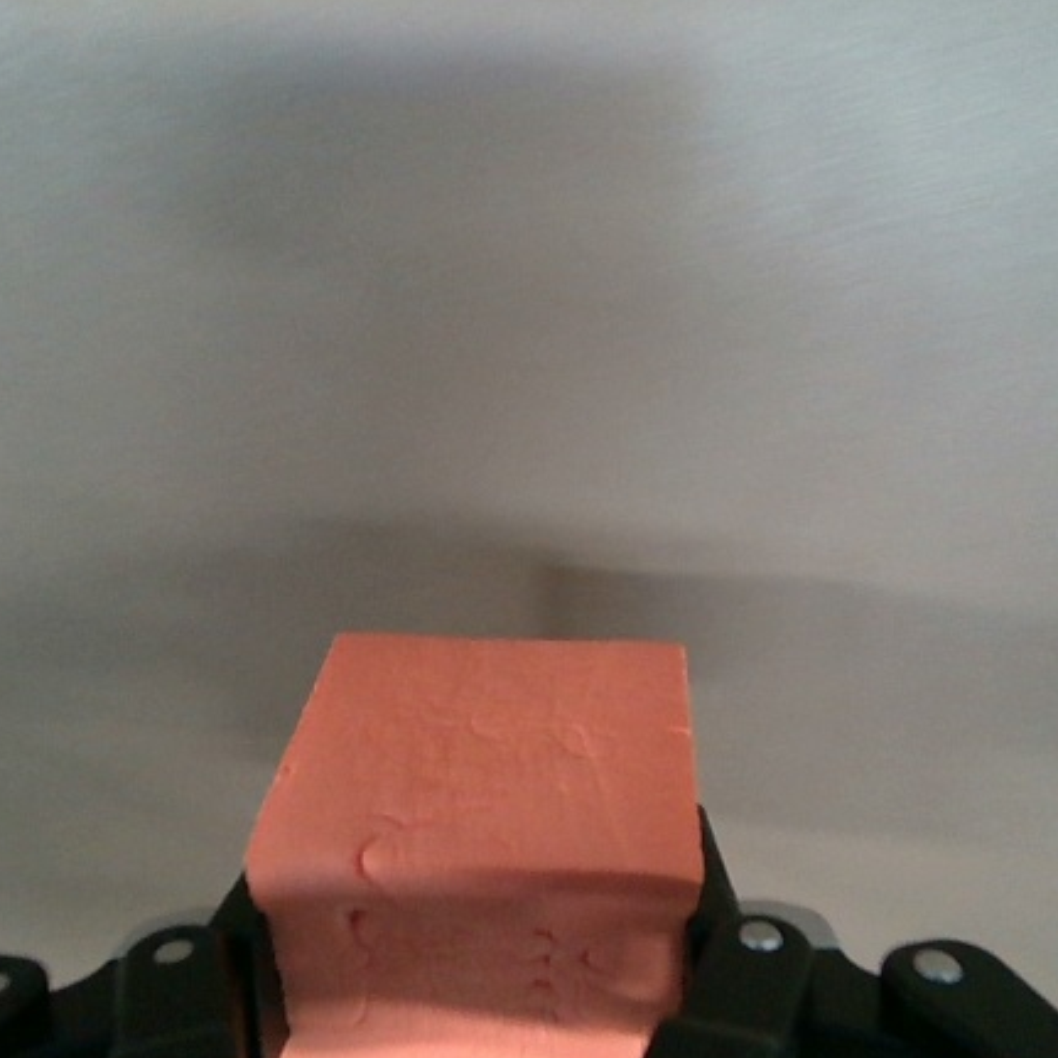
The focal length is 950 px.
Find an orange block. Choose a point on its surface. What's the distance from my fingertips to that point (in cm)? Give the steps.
Where the fingertips would meet: pixel (493, 848), depth ≈ 16.4 cm
Orange block: pixel (477, 855), depth ≈ 13.2 cm
Forward = object depth − fingertip depth = 13.2 − 16.4 = -3.2 cm
Right of the fingertips ≈ 0.0 cm
Down from the fingertips ≈ -1.1 cm
Distance = √(forward² + right² + down²) = √((-3.2)² + 0.0² + (-1.1)²) = 3.4 cm
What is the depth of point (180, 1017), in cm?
9.8
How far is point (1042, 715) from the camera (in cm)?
22.2
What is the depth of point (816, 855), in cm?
24.3
